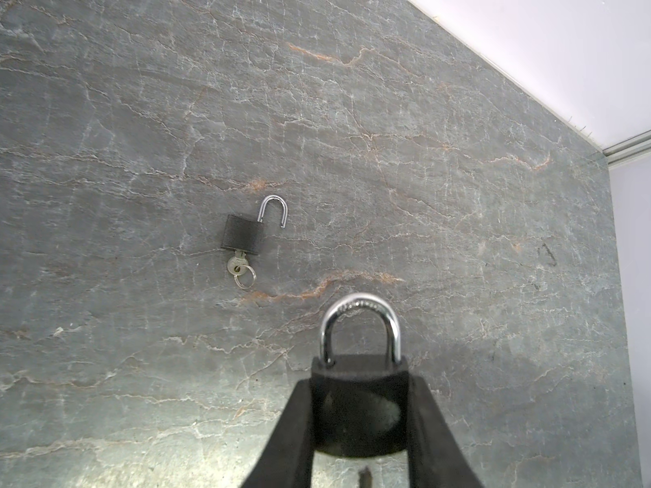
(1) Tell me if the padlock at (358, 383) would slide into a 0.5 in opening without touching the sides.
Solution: no
